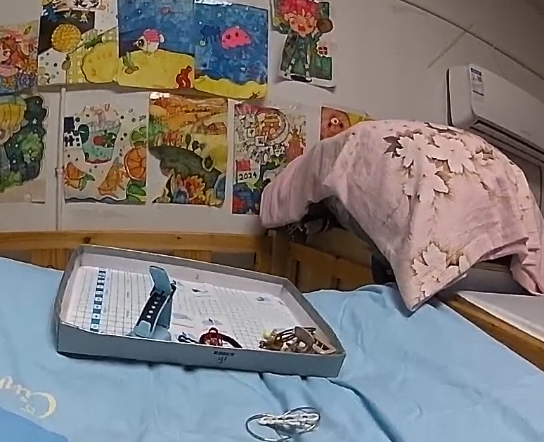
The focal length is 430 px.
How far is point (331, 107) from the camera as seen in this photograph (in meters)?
1.518

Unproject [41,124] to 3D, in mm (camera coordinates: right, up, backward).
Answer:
(-672, 333, -1183)

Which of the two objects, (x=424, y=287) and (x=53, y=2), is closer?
(x=424, y=287)

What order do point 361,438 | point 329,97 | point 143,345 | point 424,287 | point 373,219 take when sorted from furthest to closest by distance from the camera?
point 329,97
point 373,219
point 424,287
point 143,345
point 361,438

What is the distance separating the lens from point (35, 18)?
114.5 centimetres

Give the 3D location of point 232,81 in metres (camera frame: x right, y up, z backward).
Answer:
(-0.106, 0.465, -1.386)

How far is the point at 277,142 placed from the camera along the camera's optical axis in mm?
1457

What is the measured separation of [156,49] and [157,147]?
329mm

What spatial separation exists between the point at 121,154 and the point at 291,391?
1047 millimetres

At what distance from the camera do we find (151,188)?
132.1 cm

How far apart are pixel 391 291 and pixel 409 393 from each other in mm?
313

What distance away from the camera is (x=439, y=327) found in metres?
0.604

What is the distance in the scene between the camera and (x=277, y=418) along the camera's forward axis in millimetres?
374

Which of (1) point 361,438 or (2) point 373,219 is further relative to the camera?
(2) point 373,219

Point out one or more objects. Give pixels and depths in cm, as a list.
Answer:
- grey shallow tray (327,362): 49.8 cm
- blue watch (155,311): 44.0 cm
- pink floral pillow (426,195): 75.1 cm

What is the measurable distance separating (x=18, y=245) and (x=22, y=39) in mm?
681

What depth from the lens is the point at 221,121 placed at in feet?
4.543

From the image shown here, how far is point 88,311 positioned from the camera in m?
0.478
